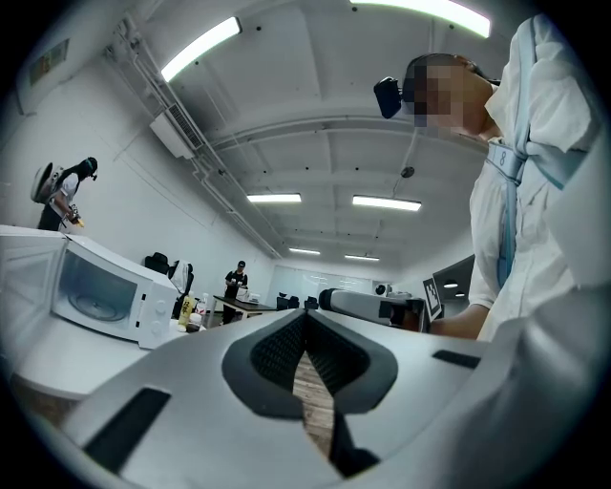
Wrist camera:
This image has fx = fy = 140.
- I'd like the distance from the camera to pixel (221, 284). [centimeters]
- About 382.0 centimeters.
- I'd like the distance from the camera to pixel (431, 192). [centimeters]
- About 256.8 centimeters.
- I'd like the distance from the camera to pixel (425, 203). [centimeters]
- About 293.7 centimeters.
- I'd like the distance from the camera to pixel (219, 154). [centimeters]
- About 273.2 centimeters.
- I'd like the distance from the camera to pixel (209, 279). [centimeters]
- About 337.2 centimeters.
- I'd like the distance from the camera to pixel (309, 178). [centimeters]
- About 313.3 centimeters.
